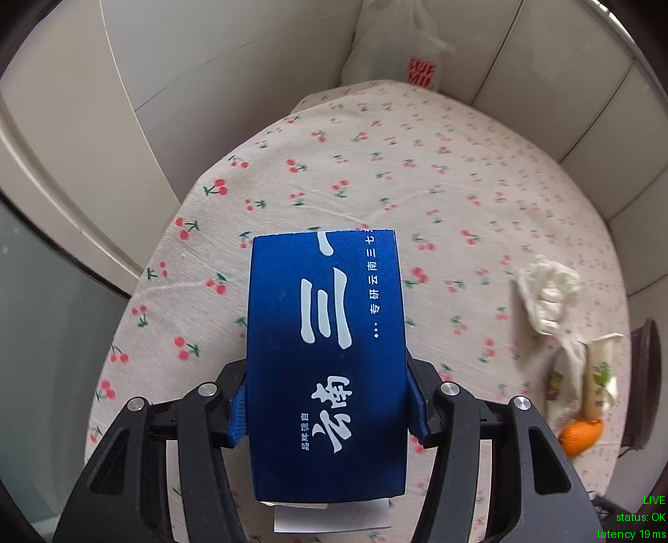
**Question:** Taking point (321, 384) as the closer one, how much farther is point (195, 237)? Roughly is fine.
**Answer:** 7 cm

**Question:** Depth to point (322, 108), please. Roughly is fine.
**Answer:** 23 cm

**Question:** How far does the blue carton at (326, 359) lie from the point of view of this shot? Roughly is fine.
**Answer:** 8 cm

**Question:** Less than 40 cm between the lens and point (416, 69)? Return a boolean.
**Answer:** false

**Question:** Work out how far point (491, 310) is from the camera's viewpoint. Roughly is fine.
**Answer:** 16 cm

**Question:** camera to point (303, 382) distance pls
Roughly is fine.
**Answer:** 8 cm

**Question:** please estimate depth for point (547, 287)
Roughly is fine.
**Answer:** 15 cm

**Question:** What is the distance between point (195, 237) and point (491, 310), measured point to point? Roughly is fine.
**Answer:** 22 cm

